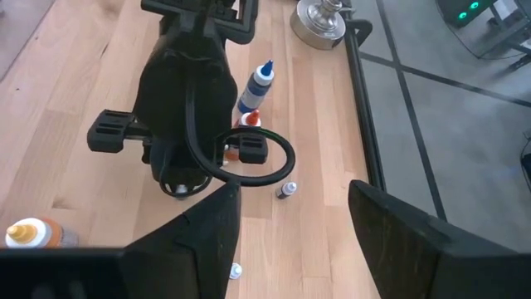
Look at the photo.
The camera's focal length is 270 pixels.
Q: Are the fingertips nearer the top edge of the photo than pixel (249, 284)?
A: yes
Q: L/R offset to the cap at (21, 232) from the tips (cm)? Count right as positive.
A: -21
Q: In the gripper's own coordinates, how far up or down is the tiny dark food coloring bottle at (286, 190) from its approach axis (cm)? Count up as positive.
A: -14
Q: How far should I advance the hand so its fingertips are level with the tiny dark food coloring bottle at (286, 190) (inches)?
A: 10
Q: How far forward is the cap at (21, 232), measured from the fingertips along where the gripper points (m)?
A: 0.08
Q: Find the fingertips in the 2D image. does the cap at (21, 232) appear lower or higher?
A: lower
